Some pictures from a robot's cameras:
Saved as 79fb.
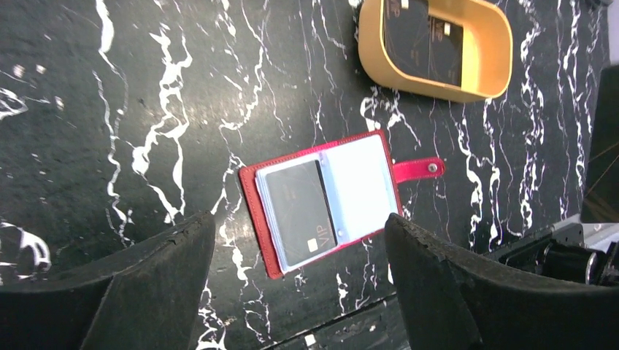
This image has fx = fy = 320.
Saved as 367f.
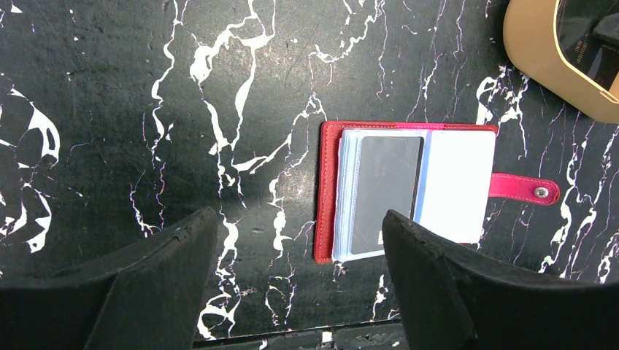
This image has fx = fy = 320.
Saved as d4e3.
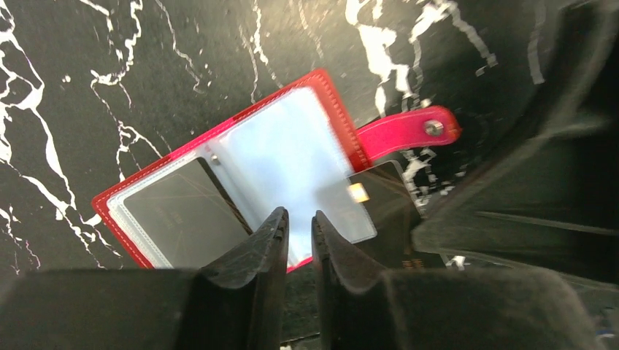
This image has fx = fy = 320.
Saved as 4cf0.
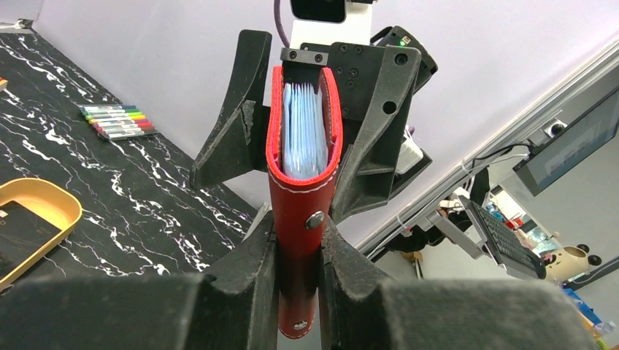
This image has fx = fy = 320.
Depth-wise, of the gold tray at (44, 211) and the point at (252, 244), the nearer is the point at (252, 244).
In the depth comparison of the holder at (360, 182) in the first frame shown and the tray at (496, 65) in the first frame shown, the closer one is the holder.
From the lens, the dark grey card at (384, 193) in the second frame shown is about 0.226m away.
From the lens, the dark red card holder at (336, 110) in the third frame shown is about 0.180m away.
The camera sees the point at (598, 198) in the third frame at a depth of 0.115m.
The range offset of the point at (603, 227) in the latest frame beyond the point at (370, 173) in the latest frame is 2.297m.
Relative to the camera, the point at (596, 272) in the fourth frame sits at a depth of 2.290m.
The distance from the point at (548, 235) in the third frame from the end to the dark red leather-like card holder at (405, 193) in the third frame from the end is 0.208m.
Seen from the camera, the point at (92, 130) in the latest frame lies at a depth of 0.671m.
